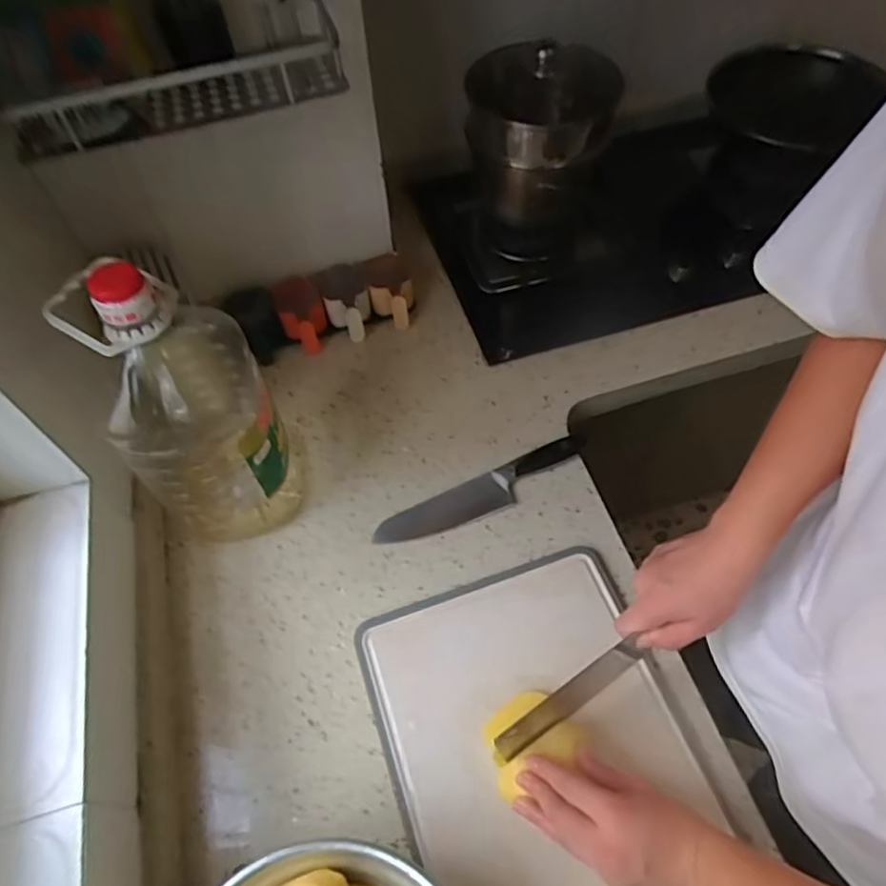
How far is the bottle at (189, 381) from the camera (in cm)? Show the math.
Edges: (106, 256), (253, 537)
Real size: about 32.8 cm
Size in pixels = sqrt((253 - 106)^2 + (537 - 256)^2) = 317 px
Focal length: about 610 px
Distance from the camera = focal length * real size / size in pixels = 610 * 32.8 / 317 = 63.1 cm
